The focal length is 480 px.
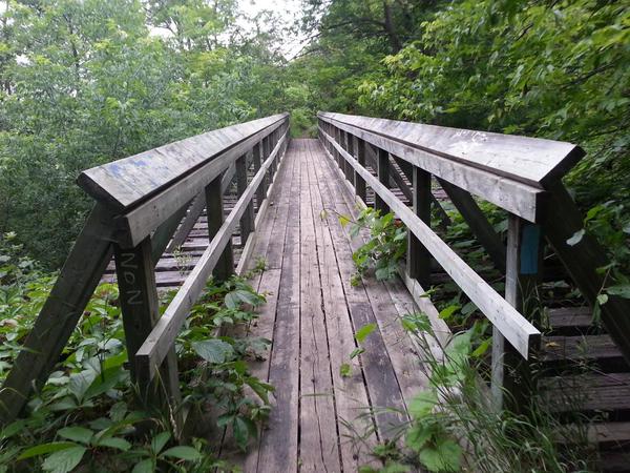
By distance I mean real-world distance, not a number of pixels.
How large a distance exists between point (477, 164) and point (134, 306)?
4.31 feet

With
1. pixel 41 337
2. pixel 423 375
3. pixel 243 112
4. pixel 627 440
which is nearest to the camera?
pixel 41 337

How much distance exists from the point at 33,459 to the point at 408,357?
64.6 inches

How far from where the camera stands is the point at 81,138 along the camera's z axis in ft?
31.0

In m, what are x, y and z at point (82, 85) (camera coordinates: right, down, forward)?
(-4.53, -2.93, 9.43)

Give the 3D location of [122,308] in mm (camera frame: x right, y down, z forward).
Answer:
(-601, 224, 1510)

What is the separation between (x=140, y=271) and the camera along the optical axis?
4.92 feet

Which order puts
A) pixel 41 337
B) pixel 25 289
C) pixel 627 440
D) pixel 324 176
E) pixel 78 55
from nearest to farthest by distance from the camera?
pixel 41 337 < pixel 627 440 < pixel 25 289 < pixel 324 176 < pixel 78 55

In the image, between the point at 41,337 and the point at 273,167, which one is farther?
the point at 273,167

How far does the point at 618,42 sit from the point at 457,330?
5.36 ft

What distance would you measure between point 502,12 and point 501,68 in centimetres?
144

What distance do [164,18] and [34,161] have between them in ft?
76.7

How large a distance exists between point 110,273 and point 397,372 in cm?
274

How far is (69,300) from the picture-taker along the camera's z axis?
144 centimetres

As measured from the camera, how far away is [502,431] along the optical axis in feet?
4.89

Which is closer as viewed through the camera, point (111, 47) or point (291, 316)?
point (291, 316)

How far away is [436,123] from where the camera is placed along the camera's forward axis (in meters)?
8.66

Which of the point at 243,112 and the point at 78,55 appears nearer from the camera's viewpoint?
the point at 243,112

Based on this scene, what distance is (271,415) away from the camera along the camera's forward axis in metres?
2.01

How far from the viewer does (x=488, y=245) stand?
8.89 ft

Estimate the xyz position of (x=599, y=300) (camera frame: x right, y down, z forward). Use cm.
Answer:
(85, 19, 144)

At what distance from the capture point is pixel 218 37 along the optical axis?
2536 cm

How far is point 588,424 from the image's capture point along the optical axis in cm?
178
